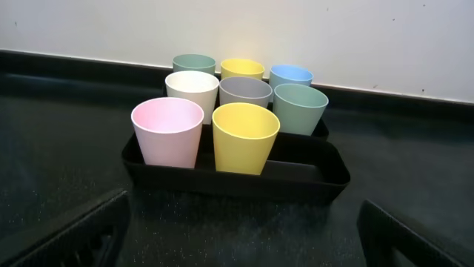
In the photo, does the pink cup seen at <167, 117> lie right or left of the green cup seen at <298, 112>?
left

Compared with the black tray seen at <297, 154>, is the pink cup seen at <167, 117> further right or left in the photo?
left

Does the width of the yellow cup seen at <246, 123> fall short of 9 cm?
yes

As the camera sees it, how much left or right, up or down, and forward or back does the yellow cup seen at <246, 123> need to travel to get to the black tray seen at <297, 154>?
7.6 cm right, 4.2 cm down, 5.0 cm forward

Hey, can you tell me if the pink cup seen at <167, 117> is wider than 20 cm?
no

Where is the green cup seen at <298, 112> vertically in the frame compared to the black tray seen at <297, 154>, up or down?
up

